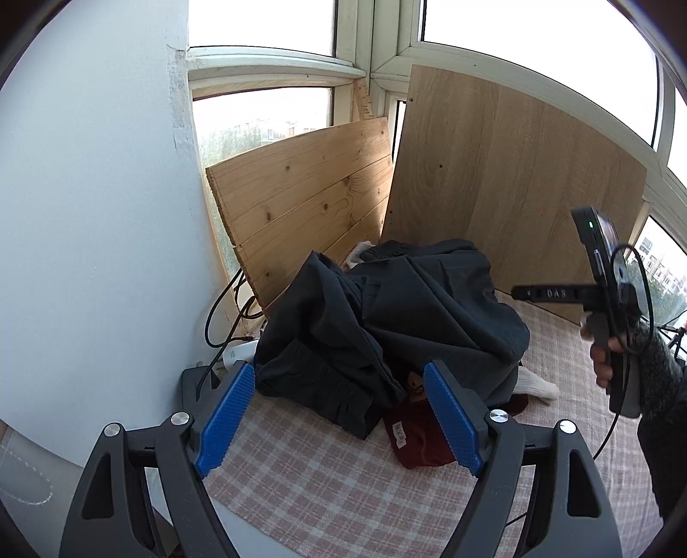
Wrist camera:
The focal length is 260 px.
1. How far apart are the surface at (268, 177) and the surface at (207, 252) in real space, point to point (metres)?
0.105 metres.
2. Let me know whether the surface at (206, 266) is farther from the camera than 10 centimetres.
Yes.
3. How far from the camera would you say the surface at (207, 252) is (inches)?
9.8 inches.
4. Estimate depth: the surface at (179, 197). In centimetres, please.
19.2 centimetres.
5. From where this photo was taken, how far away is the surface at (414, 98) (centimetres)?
36.2 centimetres.
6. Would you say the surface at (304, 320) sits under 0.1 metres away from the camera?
No.
